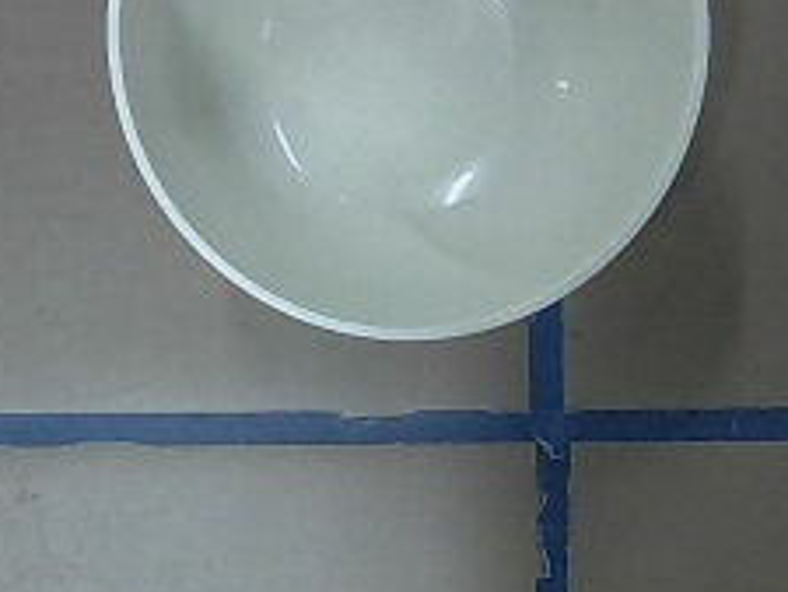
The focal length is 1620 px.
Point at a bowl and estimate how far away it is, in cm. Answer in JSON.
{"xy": [411, 33], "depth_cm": 47.6}
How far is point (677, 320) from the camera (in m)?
0.488
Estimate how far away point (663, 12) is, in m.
0.423
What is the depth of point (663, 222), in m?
0.485
